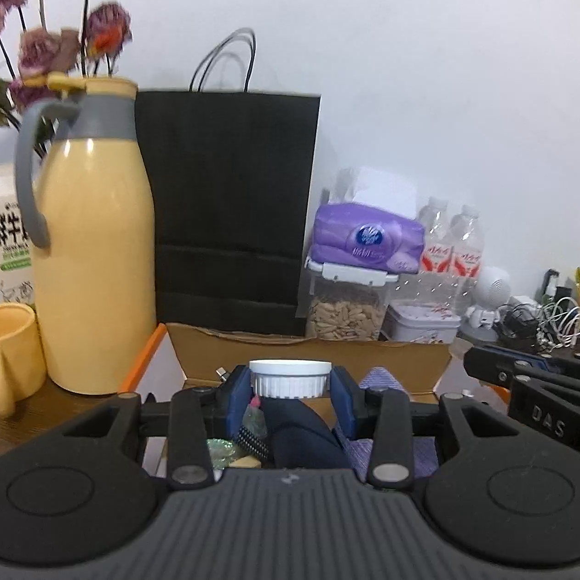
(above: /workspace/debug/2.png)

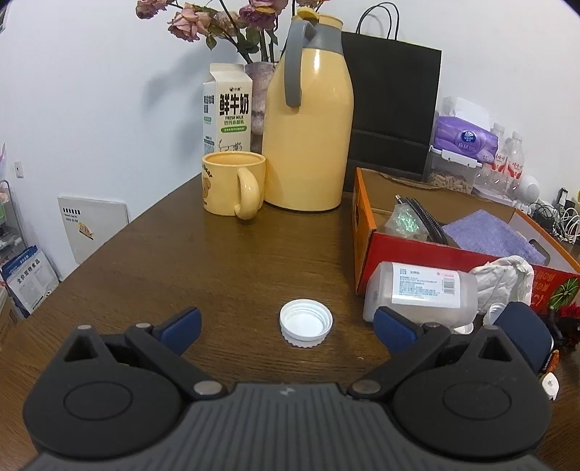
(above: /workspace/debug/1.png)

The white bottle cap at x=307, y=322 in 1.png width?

4.1 cm

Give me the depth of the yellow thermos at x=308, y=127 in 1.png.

35.0 cm

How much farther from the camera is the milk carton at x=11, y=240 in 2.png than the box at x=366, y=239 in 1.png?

8.6 cm

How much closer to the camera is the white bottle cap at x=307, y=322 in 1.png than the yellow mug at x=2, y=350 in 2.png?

3.6 cm

